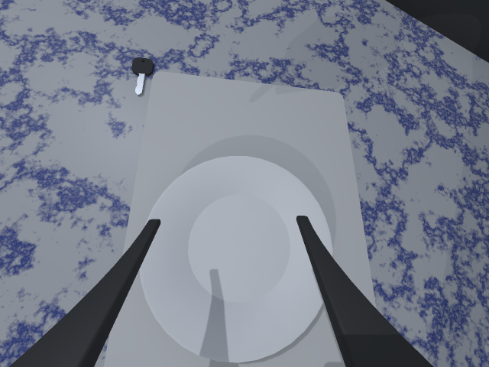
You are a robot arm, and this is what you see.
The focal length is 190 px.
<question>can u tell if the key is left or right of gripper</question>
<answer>Left, no doubt.</answer>
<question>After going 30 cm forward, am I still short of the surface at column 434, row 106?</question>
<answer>No.</answer>
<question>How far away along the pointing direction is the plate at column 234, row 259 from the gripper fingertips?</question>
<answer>About 2.8 cm along the axis.</answer>
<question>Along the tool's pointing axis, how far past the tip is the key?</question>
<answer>18.8 cm in the pointing direction.</answer>
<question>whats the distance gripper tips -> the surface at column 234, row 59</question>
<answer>About 24.6 cm from the surface at column 234, row 59.</answer>
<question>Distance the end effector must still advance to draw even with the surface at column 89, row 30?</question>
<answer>About 22.8 cm, forward only.</answer>
